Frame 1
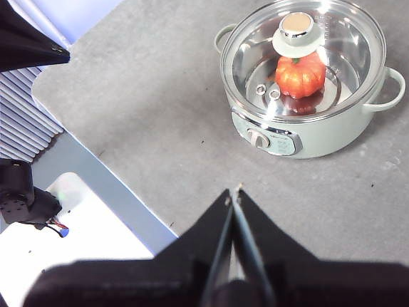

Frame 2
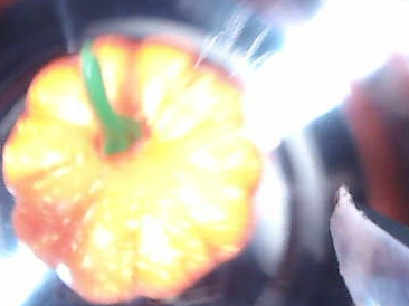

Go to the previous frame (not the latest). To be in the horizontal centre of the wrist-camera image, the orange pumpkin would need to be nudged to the left.
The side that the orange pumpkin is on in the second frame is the left.
